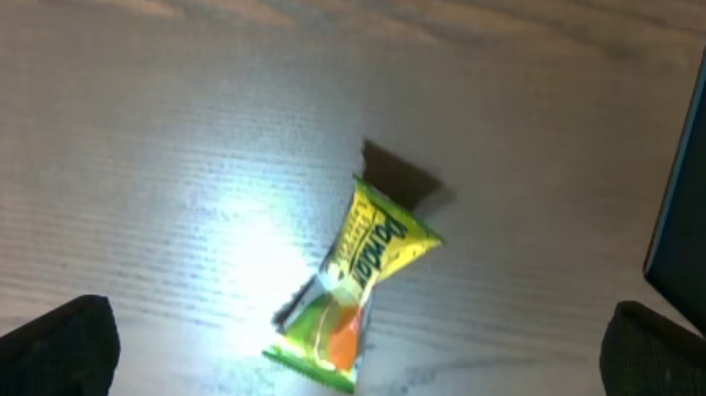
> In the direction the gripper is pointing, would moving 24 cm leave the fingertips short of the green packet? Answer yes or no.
no
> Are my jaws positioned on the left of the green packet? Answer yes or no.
yes
